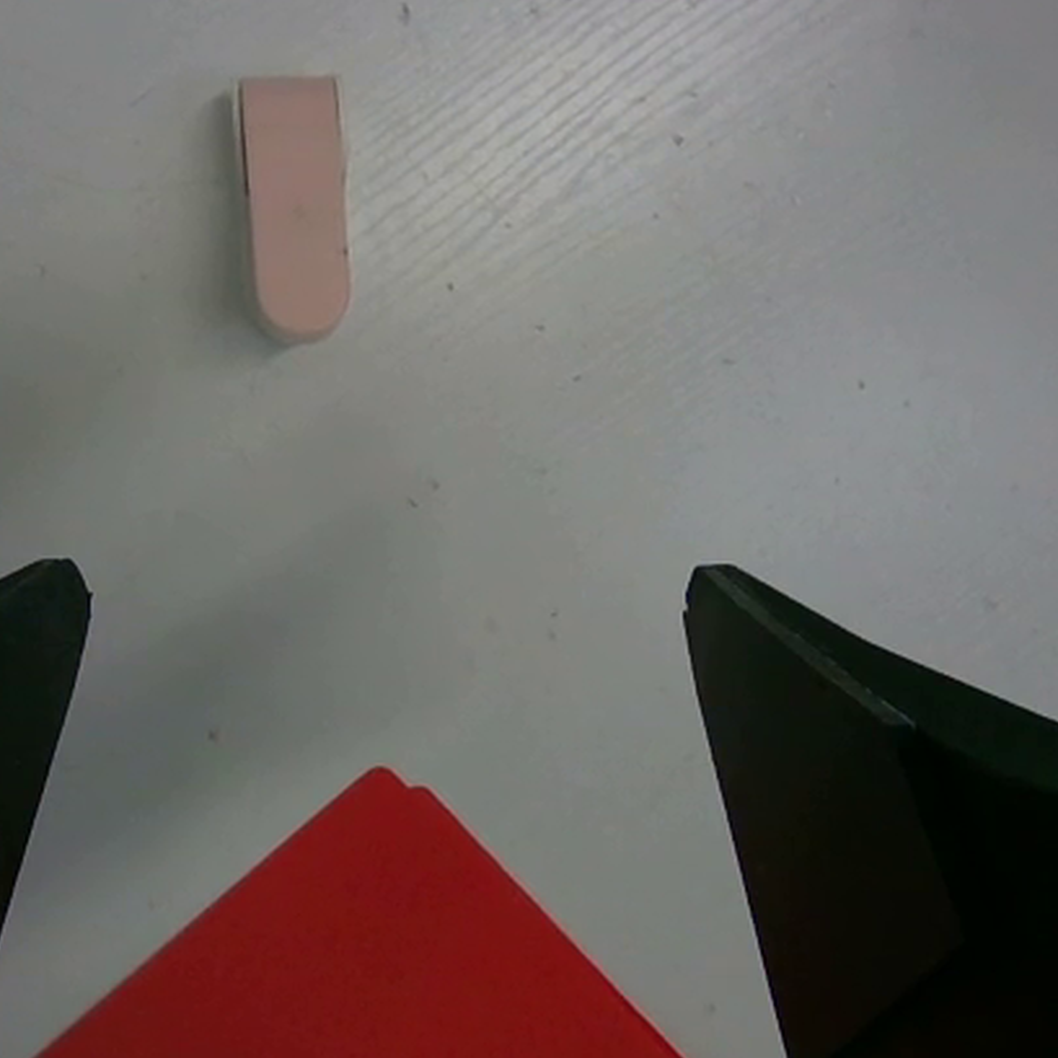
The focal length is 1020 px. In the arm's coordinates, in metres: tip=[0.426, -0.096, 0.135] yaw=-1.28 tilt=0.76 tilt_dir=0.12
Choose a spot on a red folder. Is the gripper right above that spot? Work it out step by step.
Red folder: at (378, 950)
Spot straight below the gripper: (330, 464)
Error right in the picture: about 0.012 m
Error up in the picture: about -0.150 m
Picture right, in the arm's axes = (cos(yaw), sin(yaw)) = (cos(-1.28), sin(-1.28)) = (0.287, -0.958)
Picture up, in the arm's axes = (-sin(yaw), cos(yaw)) = (0.958, 0.287)
Move = error right * picture right + error up * picture up = 0.012 * (0.287, -0.958) + (-0.150) * (0.958, 0.287) = (-0.140, -0.055) m
Target = tip + move = (0.426, -0.096) + (-0.140, -0.055) = (0.286, -0.151) m
Length of the move = sqrt((-0.140)^2 + (-0.055)^2) = 0.150 m
Lined up (within 0.02 m)? 0.150 >= 0.02, so no
